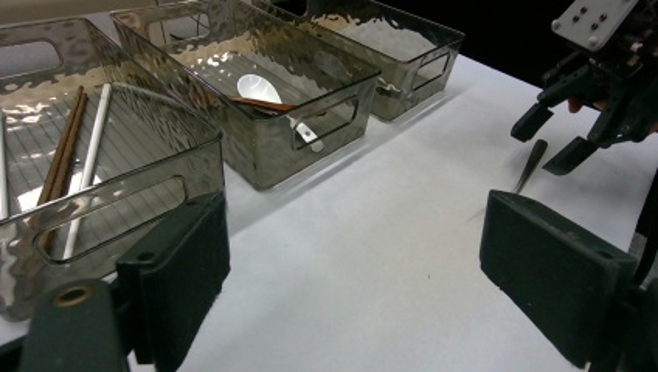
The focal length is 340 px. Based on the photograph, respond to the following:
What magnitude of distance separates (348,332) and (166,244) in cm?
17.9

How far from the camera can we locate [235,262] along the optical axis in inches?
9.77

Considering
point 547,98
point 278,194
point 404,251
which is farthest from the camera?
point 547,98

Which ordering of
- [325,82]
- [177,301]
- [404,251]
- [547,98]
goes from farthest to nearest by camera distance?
[325,82]
[547,98]
[404,251]
[177,301]

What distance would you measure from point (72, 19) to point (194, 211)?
0.377 m

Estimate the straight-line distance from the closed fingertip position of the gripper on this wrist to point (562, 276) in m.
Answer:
0.060

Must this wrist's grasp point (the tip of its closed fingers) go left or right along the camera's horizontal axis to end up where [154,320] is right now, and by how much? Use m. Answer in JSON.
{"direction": "left", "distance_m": 0.044}

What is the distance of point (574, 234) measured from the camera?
7.0cm

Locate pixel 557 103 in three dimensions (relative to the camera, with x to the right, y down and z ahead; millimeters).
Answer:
(231, -84, 337)

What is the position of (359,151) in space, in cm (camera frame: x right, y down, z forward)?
(3.2, -3.8, 36.0)

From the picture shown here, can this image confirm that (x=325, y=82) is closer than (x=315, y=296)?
No

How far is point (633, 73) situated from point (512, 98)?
234mm

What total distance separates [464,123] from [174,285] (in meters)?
0.425

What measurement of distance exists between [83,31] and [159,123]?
0.461ft

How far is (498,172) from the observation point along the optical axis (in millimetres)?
363

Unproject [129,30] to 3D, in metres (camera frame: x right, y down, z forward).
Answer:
(-0.202, -0.159, 0.339)

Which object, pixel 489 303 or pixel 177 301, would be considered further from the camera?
pixel 489 303

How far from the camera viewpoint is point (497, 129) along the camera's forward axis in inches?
16.81

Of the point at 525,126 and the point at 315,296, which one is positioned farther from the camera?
the point at 525,126

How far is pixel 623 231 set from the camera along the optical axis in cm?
32.2

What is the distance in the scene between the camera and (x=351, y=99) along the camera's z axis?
0.330 m

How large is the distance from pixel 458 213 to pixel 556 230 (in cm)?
25.1

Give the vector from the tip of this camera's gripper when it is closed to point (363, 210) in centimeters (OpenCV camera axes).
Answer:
(2.2, 1.4, 18.8)

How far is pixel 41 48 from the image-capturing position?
13.19 inches

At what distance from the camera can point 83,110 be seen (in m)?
0.345

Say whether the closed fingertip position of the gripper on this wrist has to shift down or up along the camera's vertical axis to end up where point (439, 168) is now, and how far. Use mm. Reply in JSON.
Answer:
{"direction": "up", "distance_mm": 27}

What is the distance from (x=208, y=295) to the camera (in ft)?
0.283
